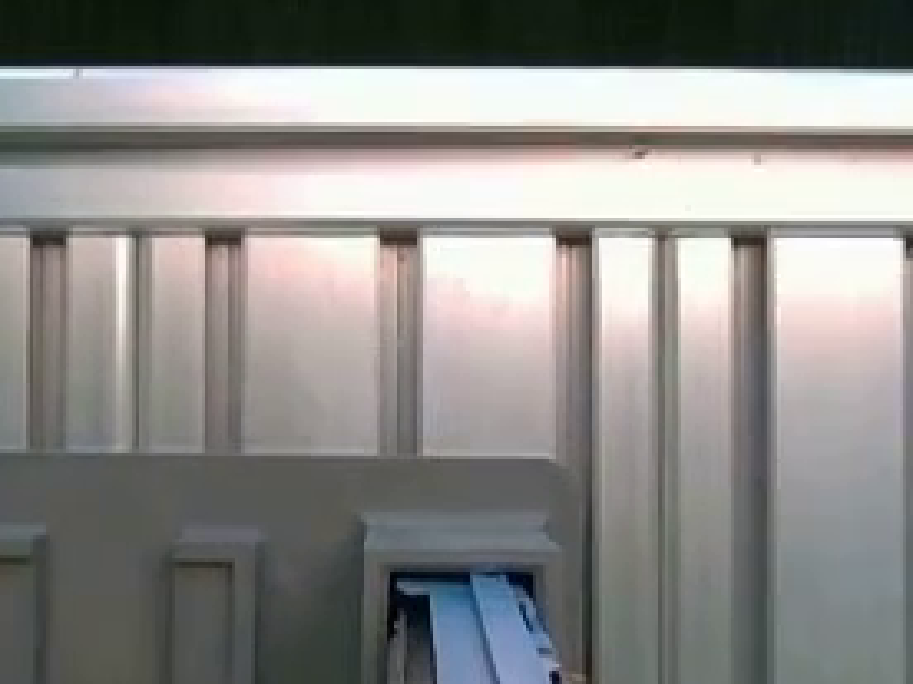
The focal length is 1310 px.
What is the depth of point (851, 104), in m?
0.296
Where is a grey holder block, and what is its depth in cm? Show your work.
Pixel: (213, 563)
Endpoints: (170, 672), (253, 672)
Apparent size = 253 − 170 = 83 px
Real size ≈ 1.8 cm
Distance = focal length × real size / apparent size = 1310 × 1.8 / 83 = 28.4 cm
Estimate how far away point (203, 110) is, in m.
0.294
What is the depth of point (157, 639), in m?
0.283
